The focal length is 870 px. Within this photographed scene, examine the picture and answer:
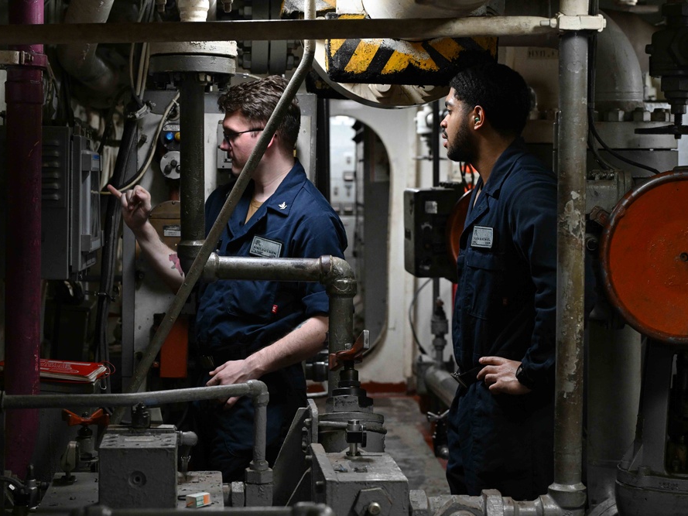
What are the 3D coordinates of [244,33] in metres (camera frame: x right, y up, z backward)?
(-0.19, 0.42, -1.63)

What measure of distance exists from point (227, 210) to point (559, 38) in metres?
0.73

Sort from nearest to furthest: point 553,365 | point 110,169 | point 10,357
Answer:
point 553,365
point 10,357
point 110,169

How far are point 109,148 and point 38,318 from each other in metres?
2.22

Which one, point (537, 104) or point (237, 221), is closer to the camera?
point (237, 221)

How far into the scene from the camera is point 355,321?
21.3 ft

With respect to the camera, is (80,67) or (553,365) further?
(80,67)

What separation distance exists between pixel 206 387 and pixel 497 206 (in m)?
0.92

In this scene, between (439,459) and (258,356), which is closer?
(258,356)

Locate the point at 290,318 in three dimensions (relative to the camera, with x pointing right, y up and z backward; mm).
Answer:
(-152, -172, -2494)

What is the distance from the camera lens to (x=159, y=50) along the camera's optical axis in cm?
193

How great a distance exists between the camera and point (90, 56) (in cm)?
318

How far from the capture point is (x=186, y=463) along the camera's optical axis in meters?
1.60

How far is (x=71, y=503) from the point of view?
150 cm

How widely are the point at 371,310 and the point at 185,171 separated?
443cm

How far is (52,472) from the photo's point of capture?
206 centimetres

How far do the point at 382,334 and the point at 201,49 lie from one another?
418 cm

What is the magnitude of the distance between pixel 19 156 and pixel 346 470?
142 cm

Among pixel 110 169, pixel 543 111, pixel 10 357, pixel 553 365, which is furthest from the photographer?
pixel 110 169

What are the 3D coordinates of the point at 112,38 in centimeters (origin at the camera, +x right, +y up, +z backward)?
(-43, 41, -163)

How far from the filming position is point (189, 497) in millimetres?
1449

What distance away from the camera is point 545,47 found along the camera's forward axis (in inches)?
118

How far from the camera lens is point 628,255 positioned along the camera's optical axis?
5.78 ft
